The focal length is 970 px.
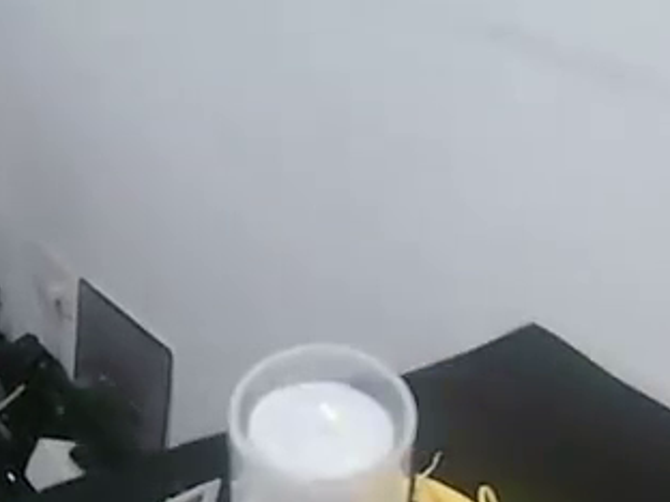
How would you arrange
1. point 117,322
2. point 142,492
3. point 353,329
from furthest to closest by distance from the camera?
point 117,322
point 353,329
point 142,492

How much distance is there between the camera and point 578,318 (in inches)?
32.67

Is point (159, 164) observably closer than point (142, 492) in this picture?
No

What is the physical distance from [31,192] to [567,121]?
3.283 ft

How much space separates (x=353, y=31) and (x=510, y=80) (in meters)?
0.194

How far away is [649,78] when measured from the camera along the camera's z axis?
0.736 meters

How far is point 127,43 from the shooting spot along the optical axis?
49.44 inches

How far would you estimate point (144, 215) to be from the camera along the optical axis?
1.341 m

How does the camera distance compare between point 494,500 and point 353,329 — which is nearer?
point 494,500

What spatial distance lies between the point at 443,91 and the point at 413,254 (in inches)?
6.61

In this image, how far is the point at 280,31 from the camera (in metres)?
1.041

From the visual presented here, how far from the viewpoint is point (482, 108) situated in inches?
33.98

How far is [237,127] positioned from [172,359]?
39.2 centimetres

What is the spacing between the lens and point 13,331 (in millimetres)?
1719

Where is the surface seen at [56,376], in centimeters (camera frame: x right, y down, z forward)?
(-46.5, 21.0, 163.4)

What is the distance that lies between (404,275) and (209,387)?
1.433 ft

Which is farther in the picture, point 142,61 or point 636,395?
point 142,61

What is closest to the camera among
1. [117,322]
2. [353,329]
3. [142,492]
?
[142,492]

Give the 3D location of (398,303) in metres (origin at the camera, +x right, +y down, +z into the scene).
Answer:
(0.065, 0.054, 1.002)

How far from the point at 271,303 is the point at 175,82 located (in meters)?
0.293

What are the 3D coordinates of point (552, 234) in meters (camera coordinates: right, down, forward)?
(0.187, -0.014, 0.834)

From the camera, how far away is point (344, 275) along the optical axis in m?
1.060

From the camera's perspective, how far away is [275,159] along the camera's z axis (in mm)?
1102
